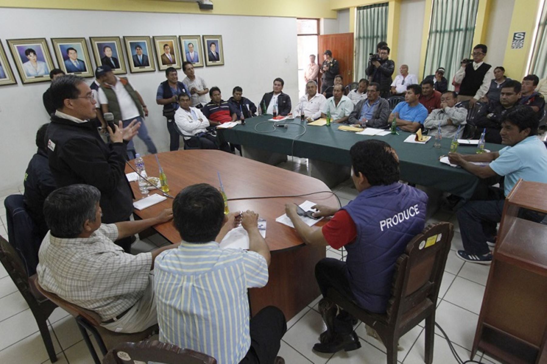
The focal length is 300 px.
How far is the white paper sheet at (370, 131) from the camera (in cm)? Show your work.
Endpoints: (357, 132), (387, 134)
Physical span: about 34.4 cm
Span in pixels = sqrt((387 - 357)^2 + (134 - 132)^2) = 30 px
Distance = focal length * physical span / span in pixels = 300 * 34.4 / 30 = 344.0 cm
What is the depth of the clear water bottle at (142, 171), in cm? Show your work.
Endpoints: (137, 153), (145, 194)
Physical span: about 35.0 cm
Span in pixels = sqrt((145 - 137)^2 + (194 - 153)^2) = 42 px
Distance = focal length * physical span / span in pixels = 300 * 35.0 / 42 = 250.0 cm
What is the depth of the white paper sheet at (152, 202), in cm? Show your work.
Endpoints: (136, 208), (165, 196)
Physical span: about 22.7 cm
Span in pixels = sqrt((165 - 136)^2 + (208 - 196)^2) = 31 px
Distance = focal length * physical span / span in pixels = 300 * 22.7 / 31 = 219.7 cm
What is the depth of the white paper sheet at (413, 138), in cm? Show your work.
Endpoints: (403, 141), (431, 137)
Physical span: about 29.6 cm
Span in pixels = sqrt((431 - 403)^2 + (141 - 137)^2) = 28 px
Distance = focal length * physical span / span in pixels = 300 * 29.6 / 28 = 317.1 cm
